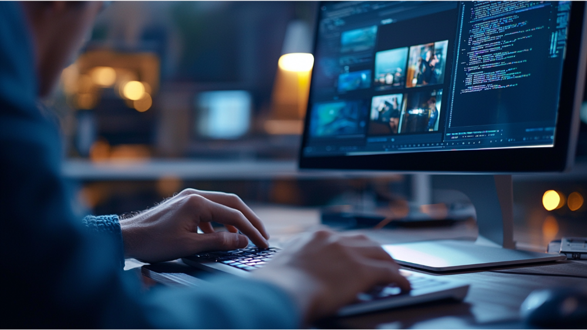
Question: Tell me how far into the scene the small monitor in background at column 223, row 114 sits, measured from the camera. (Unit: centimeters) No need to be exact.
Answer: I'd say 425 cm.

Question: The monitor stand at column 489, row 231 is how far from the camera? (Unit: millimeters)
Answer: Estimated at 1042 mm.

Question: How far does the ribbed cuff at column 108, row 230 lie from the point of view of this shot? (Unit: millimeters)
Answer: Estimated at 937 mm.

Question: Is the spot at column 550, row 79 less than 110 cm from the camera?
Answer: Yes

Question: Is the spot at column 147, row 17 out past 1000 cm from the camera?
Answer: No

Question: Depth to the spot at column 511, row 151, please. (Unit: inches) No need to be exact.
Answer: Estimated at 35 in.

